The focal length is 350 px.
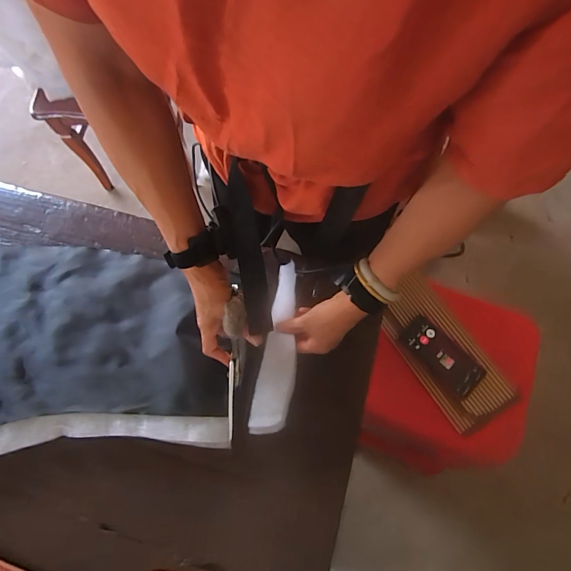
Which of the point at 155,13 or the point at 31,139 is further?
the point at 31,139

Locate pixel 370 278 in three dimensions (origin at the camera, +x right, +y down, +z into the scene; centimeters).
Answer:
(9.8, -0.8, 40.8)

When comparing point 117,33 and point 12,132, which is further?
point 12,132

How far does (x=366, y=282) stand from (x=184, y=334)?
275mm

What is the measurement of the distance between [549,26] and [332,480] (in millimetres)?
498

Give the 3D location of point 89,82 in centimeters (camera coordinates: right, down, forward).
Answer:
(-16.1, -16.7, 29.1)

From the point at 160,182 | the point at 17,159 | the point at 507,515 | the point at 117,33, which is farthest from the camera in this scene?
the point at 17,159

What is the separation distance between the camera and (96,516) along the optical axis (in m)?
0.465

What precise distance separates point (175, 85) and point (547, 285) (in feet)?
5.001

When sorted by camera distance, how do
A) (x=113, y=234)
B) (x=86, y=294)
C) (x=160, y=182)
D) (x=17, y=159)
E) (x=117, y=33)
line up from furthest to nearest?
(x=17, y=159)
(x=113, y=234)
(x=86, y=294)
(x=160, y=182)
(x=117, y=33)

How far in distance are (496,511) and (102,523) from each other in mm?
1144

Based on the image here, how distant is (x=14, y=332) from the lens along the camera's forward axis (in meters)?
0.533

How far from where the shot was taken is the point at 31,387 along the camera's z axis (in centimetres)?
50.5

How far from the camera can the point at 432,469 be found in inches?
39.06

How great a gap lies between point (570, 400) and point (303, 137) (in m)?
1.424

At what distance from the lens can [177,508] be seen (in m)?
0.469

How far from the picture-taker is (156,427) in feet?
1.559

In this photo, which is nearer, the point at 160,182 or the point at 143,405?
the point at 160,182

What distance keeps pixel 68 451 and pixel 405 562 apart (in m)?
1.067

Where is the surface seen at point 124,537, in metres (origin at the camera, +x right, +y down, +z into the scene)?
(-0.208, 0.325, 0.455)

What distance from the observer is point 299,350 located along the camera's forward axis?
0.503m

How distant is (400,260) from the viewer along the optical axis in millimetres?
388

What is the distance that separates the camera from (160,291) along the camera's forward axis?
0.553 metres
